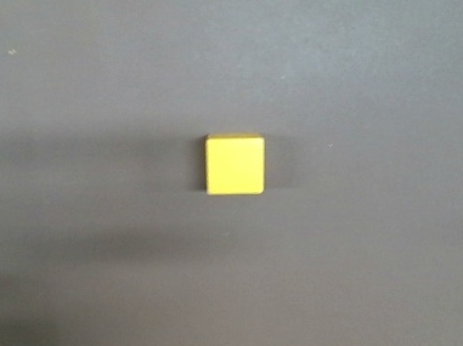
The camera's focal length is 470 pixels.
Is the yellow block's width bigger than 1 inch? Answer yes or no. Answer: Yes.
